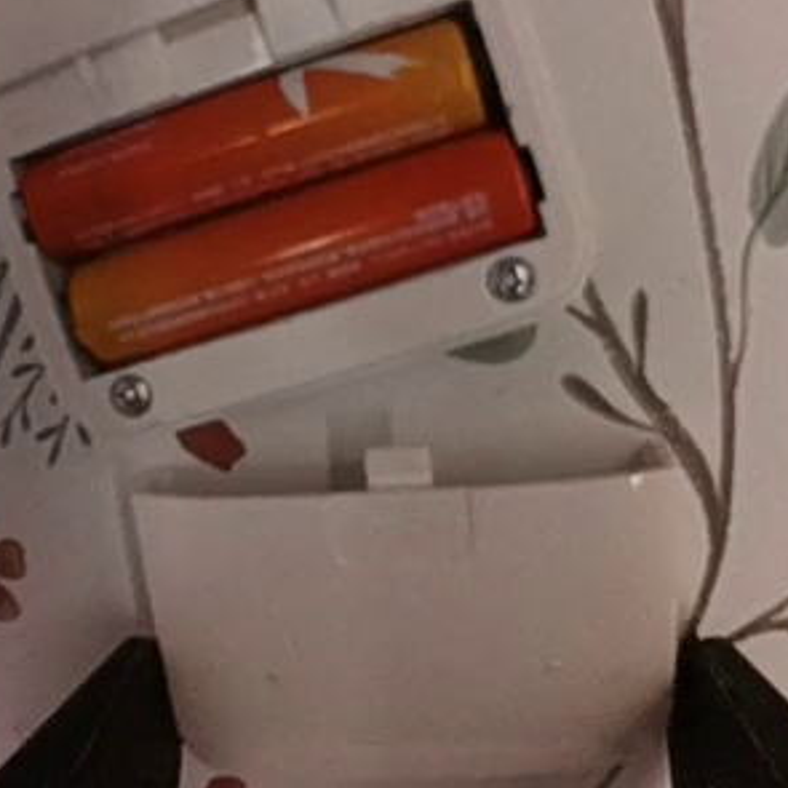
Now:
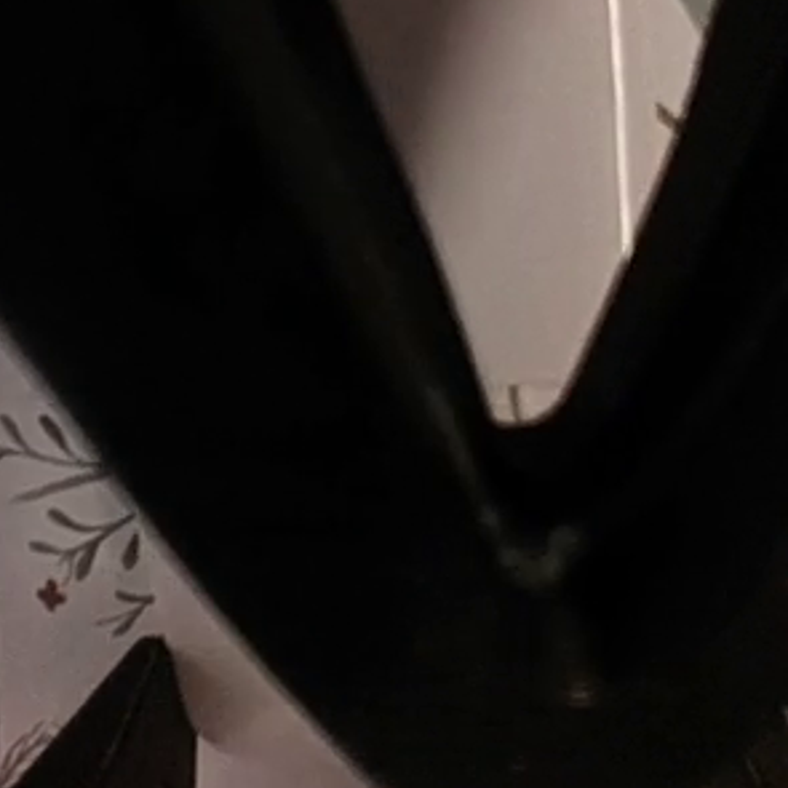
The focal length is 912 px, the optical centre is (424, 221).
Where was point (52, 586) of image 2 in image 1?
out of view
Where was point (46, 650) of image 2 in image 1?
out of view
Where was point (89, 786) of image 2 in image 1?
on the gripper
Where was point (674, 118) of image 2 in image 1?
out of view
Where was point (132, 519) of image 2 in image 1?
out of view
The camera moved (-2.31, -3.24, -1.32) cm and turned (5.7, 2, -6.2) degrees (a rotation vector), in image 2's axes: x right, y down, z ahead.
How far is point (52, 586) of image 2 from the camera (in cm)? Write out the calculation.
Match in image 1: out of view, so can't triangulate
Estimated depth ≈ 10.4 cm
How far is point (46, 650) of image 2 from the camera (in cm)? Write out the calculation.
Match in image 1: out of view, so can't triangulate
Estimated depth ≈ 10.4 cm
